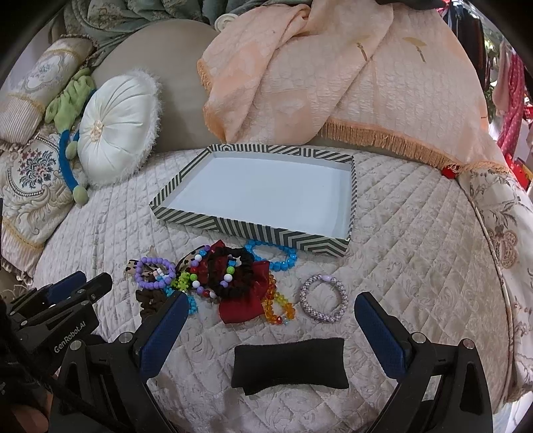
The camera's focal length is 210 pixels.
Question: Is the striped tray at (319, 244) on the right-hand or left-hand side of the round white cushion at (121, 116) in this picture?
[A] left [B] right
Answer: B

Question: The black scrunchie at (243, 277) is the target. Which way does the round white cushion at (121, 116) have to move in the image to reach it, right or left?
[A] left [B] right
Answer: B

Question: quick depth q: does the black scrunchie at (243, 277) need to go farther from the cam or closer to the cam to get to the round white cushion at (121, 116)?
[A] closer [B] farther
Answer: B

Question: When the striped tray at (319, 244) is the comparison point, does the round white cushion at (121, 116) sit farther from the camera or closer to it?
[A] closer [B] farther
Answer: B

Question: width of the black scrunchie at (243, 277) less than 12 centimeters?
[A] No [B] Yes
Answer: B

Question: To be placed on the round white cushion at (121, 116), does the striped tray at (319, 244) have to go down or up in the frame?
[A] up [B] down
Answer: A

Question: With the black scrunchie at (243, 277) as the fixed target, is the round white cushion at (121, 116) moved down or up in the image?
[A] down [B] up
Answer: A

